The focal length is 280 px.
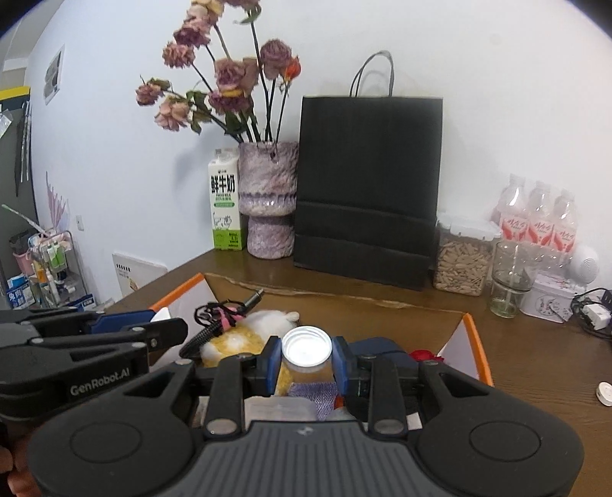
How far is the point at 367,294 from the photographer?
0.464 meters

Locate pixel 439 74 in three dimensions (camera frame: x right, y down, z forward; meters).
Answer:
(0.254, -0.388, 0.402)

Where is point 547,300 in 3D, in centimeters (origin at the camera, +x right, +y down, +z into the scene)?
(41.2, 4.2, 35.7)

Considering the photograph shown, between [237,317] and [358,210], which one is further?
[358,210]

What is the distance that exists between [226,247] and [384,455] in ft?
2.096

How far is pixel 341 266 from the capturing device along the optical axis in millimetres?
519

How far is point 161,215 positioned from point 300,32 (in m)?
0.700

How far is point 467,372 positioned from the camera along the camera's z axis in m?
0.219

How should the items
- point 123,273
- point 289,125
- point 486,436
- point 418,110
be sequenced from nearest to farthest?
point 486,436 < point 418,110 < point 289,125 < point 123,273

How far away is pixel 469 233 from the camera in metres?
0.401

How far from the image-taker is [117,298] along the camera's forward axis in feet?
4.037

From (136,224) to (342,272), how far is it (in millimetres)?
851

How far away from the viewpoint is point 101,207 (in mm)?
1014

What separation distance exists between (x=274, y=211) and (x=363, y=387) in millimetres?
480

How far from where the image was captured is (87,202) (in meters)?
1.062

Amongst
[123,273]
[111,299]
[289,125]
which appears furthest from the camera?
[111,299]

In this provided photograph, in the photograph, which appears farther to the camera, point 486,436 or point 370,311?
point 370,311

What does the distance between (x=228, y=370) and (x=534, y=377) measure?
0.372 meters

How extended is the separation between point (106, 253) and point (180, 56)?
3.570ft

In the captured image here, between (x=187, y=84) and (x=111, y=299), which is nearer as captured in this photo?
(x=187, y=84)

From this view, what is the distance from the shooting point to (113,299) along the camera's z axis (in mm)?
1267

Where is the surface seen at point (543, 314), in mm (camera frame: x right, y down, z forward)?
(413, 68, 367)

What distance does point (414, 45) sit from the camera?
1.284 feet
